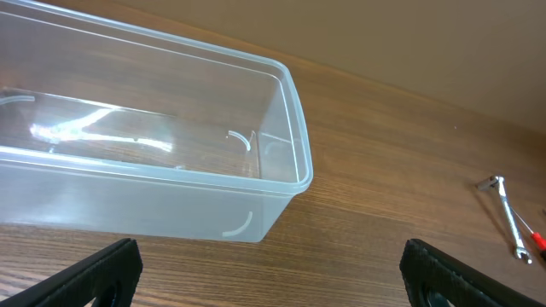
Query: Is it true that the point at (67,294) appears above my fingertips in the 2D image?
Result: no
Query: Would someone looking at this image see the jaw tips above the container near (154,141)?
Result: no
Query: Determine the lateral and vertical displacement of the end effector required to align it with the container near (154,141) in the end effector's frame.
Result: left: 13.3 centimetres / down: 5.1 centimetres
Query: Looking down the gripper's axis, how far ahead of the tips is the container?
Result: 21.2 centimetres
